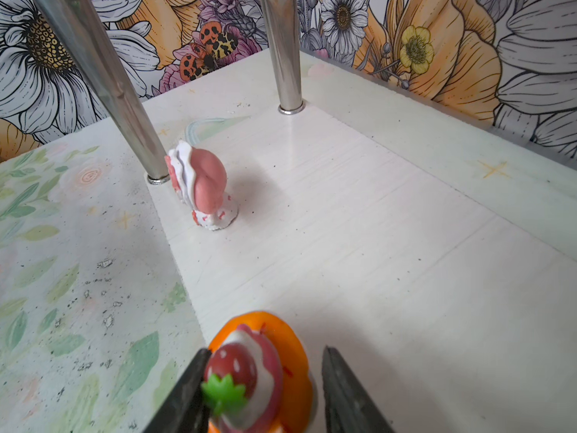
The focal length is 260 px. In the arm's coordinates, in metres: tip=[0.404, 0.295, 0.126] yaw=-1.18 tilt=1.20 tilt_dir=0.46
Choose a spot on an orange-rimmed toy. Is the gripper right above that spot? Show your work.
Orange-rimmed toy: at (293, 416)
Going straight down, the gripper lands at: (263, 363)
Offset right in the image ≈ 0.009 m
Offset up in the image ≈ -0.015 m
Image right, in the arm's axes = (cos(yaw), sin(yaw)) = (cos(-1.18), sin(-1.18)) = (0.381, -0.925)
Image up, in the arm's axes = (-sin(yaw), cos(yaw)) = (0.925, 0.381)
Move = offset right × image right + offset up × image up = 0.009 × (0.381, -0.925) + (-0.015) × (0.925, 0.381) = (-0.010, -0.014) m
New position = tip + move = (0.404, 0.295) + (-0.010, -0.014) = (0.394, 0.281) m
Distance to move = √((-0.010)² + (-0.014)²) = 0.017 m
Lined up (within 0.02 m)? 0.017 < 0.02, so yes
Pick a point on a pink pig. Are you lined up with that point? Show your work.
Pink pig: at (198, 175)
Going straight down, the gripper lands at: (263, 363)
Offset right in the image ≈ -0.042 m
Offset up in the image ≈ 0.103 m
Image right, in the arm's axes = (cos(yaw), sin(yaw)) = (cos(-1.18), sin(-1.18)) = (0.381, -0.925)
Image up, in the arm's axes = (-sin(yaw), cos(yaw)) = (0.925, 0.381)
Move = offset right × image right + offset up × image up = -0.042 × (0.381, -0.925) + 0.103 × (0.925, 0.381) = (0.079, 0.078) m
New position = tip + move = (0.404, 0.295) + (0.079, 0.078) = (0.483, 0.373) m
Distance to move = √(0.079² + 0.078²) = 0.111 m
Lined up (within 0.02 m)? 0.111 ≥ 0.02, so no
